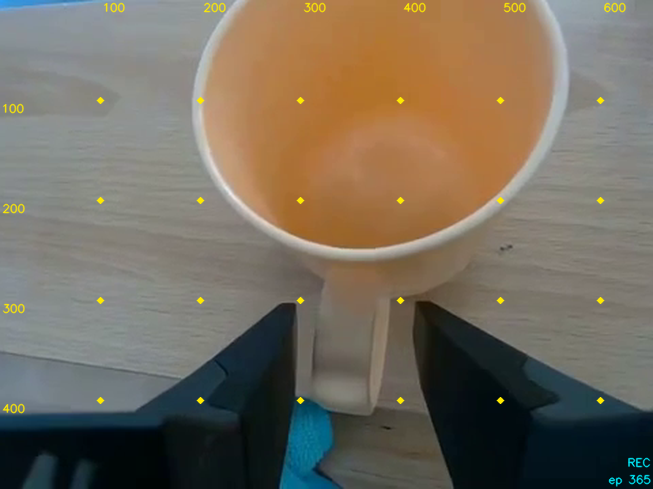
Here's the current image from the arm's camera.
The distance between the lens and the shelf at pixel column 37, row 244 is 22.0 centimeters.
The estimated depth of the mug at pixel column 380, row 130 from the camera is 15.3 centimeters.
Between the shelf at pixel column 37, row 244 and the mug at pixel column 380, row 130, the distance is 18.3 centimeters.
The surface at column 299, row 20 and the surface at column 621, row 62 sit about 15.4 centimeters from each other.
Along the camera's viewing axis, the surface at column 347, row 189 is 15.6 centimeters out.
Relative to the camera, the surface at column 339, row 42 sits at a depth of 12.2 centimeters.
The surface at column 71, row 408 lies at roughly 24.2 centimeters from the camera.
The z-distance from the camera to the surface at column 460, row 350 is 7.9 centimeters.
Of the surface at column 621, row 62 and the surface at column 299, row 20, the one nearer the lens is the surface at column 299, row 20.
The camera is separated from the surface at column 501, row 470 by 6.6 centimeters.
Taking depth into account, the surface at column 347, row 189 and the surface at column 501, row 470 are 10.6 centimeters apart.
